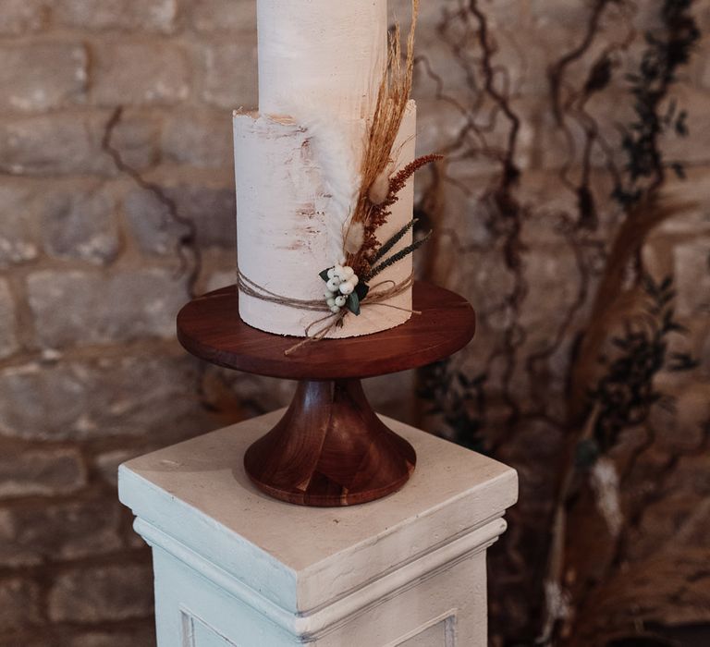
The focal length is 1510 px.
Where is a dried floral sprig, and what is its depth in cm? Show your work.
Location: (385, 213)
Edges: (355, 270), (422, 155)
Size in pixels = √((422 − 355)² + (270 − 155)²) = 133 px
Physical size ≈ 13.7 cm
Distance from the camera = focal length × physical size / size in pixels = 1510 × 13.7 / 133 = 155.5 cm
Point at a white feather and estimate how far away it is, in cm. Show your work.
Location: (334, 174)
Edges: (324, 116), (341, 255)
Size in pixels = √((341 − 324)² + (255 − 116)²) = 140 px
Physical size ≈ 14.2 cm
Distance from the camera = focal length × physical size / size in pixels = 1510 × 14.2 / 140 = 153.2 cm
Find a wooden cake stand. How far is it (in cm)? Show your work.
Location: (327, 394)
Edges: (180, 341), (458, 349)
Size in pixels = √((458 − 180)² + (349 − 341)²) = 278 px
Physical size ≈ 30.3 cm
Distance from the camera = focal length × physical size / size in pixels = 1510 × 30.3 / 278 = 164.6 cm
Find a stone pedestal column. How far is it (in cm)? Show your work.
Location: (316, 550)
Edges: (136, 528), (483, 555)
Size in pixels = √((483 − 136)² + (555 − 528)²) = 348 px
Physical size ≈ 38.2 cm
Distance from the camera = focal length × physical size / size in pixels = 1510 × 38.2 / 348 = 165.8 cm
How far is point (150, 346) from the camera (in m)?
2.179
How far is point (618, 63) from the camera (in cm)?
231.2
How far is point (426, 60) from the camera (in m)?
2.228
